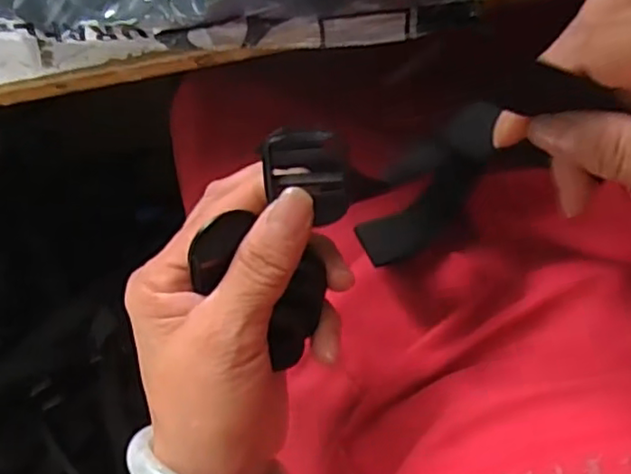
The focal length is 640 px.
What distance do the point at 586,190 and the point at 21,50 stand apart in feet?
0.95

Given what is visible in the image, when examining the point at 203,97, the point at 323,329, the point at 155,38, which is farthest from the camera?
the point at 203,97

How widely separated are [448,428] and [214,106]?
25.2 cm

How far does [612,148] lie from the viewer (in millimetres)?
216

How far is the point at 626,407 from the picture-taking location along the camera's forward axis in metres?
0.23

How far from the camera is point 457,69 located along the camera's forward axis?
354 millimetres

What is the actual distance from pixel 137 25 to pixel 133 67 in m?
0.03

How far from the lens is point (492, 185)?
347mm

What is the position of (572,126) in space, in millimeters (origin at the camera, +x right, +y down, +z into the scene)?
(90, -39, 225)

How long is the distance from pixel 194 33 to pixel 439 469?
0.23 m

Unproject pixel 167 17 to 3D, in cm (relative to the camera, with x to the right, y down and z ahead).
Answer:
(-7.2, -10.7, 31.2)

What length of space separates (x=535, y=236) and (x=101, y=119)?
757 mm

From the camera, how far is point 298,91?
39.5cm

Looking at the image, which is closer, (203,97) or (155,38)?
(155,38)

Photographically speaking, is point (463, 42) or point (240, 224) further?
point (463, 42)

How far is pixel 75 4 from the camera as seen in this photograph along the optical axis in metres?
0.32

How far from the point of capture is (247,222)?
24.2 cm

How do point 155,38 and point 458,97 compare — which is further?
point 458,97

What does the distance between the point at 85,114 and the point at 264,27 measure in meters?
0.67

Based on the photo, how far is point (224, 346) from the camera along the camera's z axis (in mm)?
228

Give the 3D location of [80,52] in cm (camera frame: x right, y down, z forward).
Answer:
(-12.4, -9.7, 33.8)

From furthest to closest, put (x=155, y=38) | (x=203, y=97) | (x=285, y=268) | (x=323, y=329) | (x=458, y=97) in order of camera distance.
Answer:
(x=203, y=97), (x=458, y=97), (x=155, y=38), (x=323, y=329), (x=285, y=268)

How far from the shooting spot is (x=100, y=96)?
936 millimetres
